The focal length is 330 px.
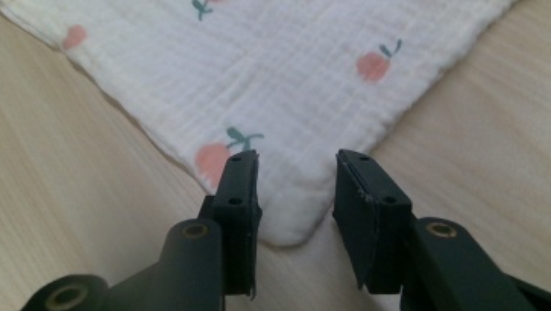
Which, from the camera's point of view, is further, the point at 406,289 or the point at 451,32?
the point at 451,32

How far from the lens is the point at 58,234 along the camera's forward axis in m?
0.12

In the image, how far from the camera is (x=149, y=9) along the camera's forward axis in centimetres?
16.7

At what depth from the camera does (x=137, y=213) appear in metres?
0.12

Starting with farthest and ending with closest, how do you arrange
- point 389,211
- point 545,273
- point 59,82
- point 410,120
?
point 59,82 > point 410,120 > point 545,273 > point 389,211

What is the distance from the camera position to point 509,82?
0.13 m

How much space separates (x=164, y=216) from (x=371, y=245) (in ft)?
0.25

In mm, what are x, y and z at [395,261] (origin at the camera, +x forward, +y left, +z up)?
(74, -27, -24)

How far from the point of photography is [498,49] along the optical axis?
13.9cm

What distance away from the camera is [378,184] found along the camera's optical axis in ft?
0.26

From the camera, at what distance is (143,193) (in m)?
0.12

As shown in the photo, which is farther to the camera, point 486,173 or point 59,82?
point 59,82

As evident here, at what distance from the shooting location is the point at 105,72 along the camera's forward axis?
0.15 meters

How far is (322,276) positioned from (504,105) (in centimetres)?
9.5

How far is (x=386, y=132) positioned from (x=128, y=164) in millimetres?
101

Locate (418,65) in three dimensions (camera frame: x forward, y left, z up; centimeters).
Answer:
(13.8, -5.9, 3.7)

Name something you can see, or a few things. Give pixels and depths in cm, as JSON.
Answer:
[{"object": "cloth", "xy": [281, 67], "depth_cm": 14.4}]

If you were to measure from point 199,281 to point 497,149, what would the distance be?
0.378 ft
